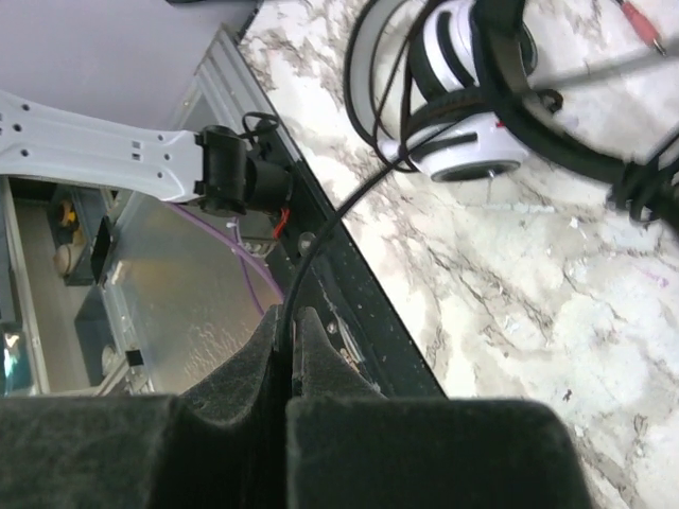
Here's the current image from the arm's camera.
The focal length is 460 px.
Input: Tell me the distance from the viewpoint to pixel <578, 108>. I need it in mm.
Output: Around 362 mm
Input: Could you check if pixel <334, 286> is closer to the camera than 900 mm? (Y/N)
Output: Y
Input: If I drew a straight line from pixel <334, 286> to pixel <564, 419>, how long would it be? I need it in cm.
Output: Around 25.4 cm
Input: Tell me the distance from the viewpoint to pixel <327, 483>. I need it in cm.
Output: Around 3.0 cm
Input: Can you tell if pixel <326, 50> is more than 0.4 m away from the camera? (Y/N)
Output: Y
